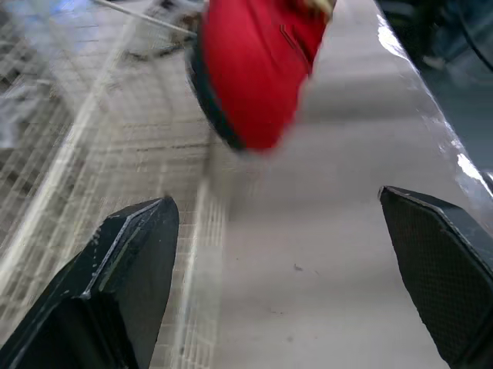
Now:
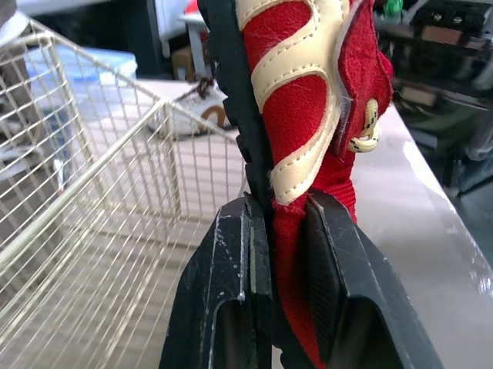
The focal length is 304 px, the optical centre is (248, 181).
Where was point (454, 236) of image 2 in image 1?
[412, 91]
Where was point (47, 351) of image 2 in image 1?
hidden
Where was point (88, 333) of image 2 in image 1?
hidden
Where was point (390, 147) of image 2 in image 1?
[358, 24]
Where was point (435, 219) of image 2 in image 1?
[397, 81]
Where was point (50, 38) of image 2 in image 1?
out of view
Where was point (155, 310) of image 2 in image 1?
[174, 194]
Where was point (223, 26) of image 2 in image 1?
moved
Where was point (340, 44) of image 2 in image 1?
out of view
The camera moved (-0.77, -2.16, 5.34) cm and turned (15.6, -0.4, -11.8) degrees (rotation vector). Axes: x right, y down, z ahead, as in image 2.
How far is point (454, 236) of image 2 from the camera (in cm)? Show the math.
Match in image 1: (412, 91)
Lens distortion: small
Without the rotation = (412, 91) rotated by (-15.6, 0.4, 11.8) degrees = (417, 210)
Shift in x = 417 - 454 = -37 px
Pixels from centre = 417 - 248 = 169 px
Depth = (focal length * move right - pixels from centre * move ahead) / shift = (304 * (-0.77) - 169 * 5.34) / (-37) = (-234.08 - 902.46) / (-37) = -1136.54 / (-37) = 30.7 cm
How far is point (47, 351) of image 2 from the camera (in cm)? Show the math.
Match in image 1: hidden, so can't triangulate
Estimated depth ≈ 20.2 cm
